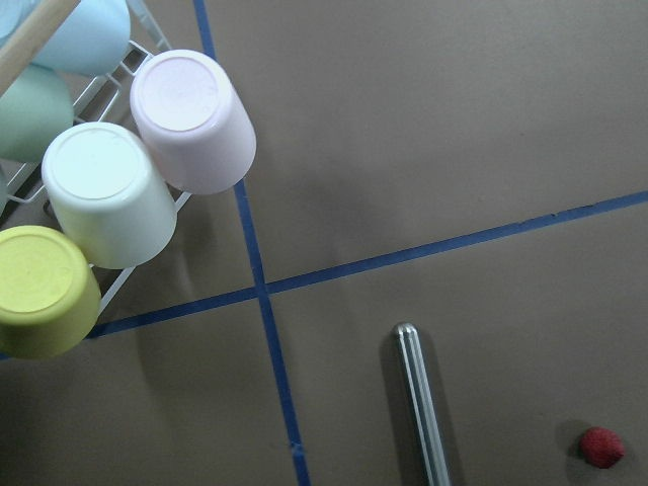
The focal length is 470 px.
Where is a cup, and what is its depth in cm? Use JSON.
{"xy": [194, 126], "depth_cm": 26.8}
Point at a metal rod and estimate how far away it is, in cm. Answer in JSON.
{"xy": [406, 333], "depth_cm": 38.3}
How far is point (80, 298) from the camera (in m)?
0.27
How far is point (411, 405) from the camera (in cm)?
37.9
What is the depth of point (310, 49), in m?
0.43
